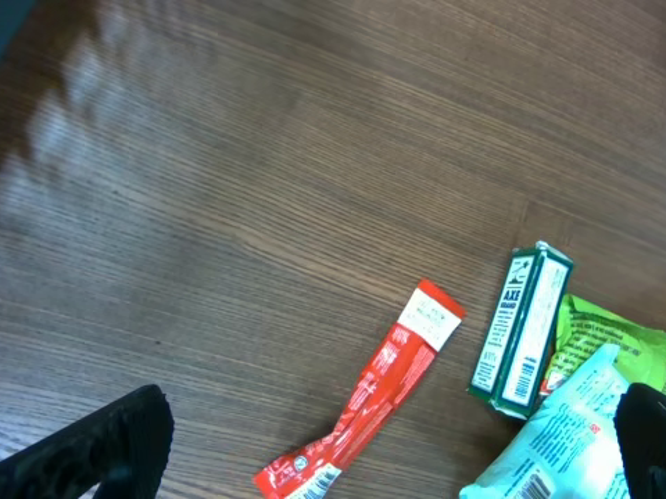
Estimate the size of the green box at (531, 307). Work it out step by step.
True size ≈ 9.7 cm
Endpoints: (498, 409), (551, 247)
Size in the image = sqrt((551 - 498)^2 + (409 - 247)^2) = 170 px
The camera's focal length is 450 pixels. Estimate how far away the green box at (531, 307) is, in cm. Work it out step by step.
Distance from the camera = focal length * true size / size in the image = 450 * 9.7 / 170 = 25.7 cm
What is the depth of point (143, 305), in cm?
23.5
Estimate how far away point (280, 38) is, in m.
0.270
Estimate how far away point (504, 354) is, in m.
0.254
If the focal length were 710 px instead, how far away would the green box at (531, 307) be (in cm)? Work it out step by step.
Distance from the camera = focal length * true size / size in the image = 710 * 9.7 / 170 = 40.5 cm
